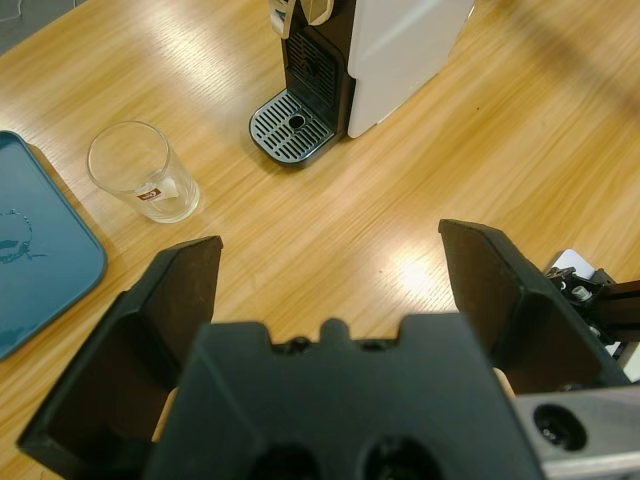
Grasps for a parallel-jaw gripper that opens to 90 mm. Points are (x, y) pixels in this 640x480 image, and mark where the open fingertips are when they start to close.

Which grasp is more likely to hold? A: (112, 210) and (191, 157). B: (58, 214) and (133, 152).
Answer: A

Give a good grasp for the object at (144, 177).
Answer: [[106, 204], [180, 144]]

